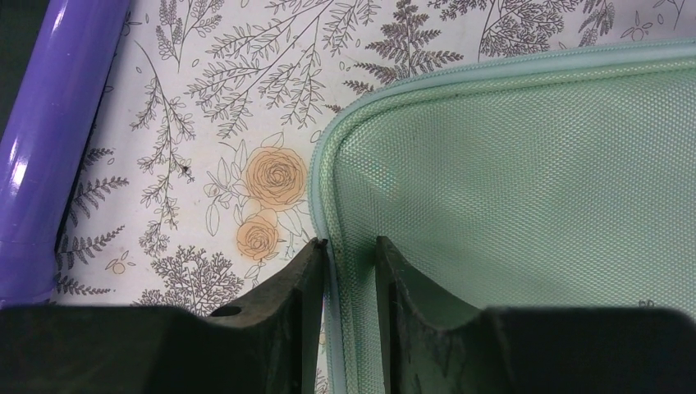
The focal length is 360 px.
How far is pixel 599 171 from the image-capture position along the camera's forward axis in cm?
16.2

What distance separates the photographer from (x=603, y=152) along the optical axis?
0.160 metres

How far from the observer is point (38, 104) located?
0.184 metres

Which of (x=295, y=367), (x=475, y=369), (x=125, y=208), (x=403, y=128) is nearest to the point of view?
(x=475, y=369)

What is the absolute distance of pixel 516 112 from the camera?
152mm

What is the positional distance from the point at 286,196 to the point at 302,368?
15.3 cm

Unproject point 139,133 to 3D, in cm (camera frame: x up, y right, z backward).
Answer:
(4.1, -12.9, -21.6)

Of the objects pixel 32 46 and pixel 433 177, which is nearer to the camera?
pixel 433 177

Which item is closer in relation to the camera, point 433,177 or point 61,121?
point 433,177

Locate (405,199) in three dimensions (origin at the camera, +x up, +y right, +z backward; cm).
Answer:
(0.1, 2.3, -15.2)

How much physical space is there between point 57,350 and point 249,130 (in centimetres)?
20.1

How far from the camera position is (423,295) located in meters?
0.084

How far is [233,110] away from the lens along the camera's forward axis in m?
0.218

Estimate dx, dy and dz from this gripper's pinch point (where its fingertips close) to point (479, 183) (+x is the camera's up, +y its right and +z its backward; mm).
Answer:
(26, 58, -9)

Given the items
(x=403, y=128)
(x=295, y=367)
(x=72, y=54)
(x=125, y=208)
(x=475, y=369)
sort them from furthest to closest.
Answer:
(x=125, y=208) → (x=72, y=54) → (x=403, y=128) → (x=295, y=367) → (x=475, y=369)

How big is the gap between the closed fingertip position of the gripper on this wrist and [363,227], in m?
0.009

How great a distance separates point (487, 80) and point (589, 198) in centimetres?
7.7

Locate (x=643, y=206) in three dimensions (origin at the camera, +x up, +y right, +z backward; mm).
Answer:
(-3, 139, -167)

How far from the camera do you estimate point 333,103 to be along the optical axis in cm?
22.2

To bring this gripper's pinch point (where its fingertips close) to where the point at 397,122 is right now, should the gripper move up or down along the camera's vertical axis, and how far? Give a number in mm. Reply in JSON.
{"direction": "up", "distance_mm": 50}

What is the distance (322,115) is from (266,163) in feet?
0.153

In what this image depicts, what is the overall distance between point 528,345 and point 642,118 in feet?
0.573

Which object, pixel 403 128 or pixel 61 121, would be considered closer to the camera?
pixel 403 128

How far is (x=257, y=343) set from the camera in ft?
0.149

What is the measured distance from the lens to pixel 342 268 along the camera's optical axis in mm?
147

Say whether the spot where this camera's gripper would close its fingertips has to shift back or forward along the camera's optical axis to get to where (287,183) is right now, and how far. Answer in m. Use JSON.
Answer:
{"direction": "forward", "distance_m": 0.077}

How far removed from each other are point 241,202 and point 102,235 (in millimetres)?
90
